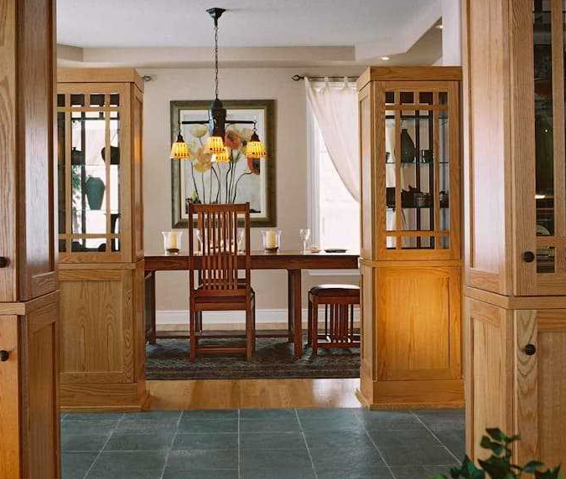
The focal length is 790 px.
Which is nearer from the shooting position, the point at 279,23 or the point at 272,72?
the point at 279,23

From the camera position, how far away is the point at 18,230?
2272 mm

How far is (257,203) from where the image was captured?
824cm

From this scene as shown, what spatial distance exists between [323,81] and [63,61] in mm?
2596

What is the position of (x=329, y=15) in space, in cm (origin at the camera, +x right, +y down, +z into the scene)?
(39, -188, 675)

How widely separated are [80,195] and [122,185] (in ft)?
0.81

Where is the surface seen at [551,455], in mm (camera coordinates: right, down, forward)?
(770, 620, 2280)

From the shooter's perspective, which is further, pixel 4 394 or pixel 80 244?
pixel 80 244

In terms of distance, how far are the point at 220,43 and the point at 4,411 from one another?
5.91 m

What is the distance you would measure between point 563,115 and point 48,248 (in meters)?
1.65

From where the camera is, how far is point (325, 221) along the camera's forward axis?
8324mm

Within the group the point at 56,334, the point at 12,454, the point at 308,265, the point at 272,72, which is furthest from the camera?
the point at 272,72

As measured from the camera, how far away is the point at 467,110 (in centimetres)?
276

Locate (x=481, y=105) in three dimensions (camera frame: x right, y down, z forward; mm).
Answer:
(638, -429, 2588)

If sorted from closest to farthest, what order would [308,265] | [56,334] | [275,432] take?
[56,334]
[275,432]
[308,265]

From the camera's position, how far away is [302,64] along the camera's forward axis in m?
7.99

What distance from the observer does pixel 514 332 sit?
7.46 ft

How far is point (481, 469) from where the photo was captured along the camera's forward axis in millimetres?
652

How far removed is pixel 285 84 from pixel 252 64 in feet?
1.36

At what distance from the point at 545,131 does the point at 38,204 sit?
1542 mm

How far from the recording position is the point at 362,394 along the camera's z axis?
4839 mm

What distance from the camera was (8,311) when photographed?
2241 millimetres

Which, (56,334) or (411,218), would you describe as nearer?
(56,334)
